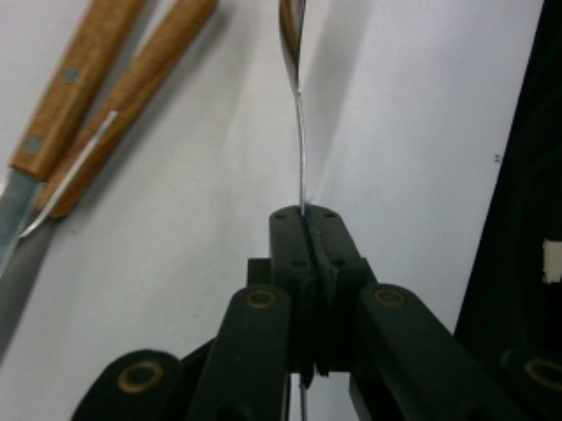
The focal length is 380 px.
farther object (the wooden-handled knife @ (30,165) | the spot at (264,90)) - The spot at (264,90).
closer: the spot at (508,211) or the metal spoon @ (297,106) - The metal spoon @ (297,106).
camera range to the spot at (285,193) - 14.0 centimeters.
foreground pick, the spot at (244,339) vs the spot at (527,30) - The spot at (244,339).
